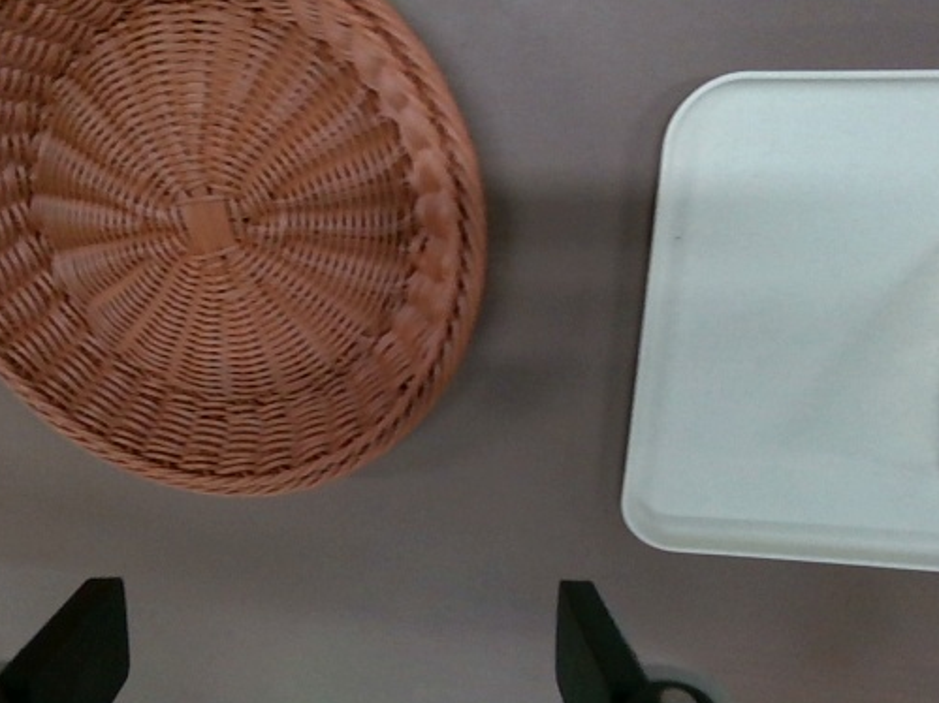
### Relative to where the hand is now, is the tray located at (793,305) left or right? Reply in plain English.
I'd say right.

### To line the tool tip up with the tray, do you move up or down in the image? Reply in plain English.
Up.

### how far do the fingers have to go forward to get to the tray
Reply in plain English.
221 millimeters or so.

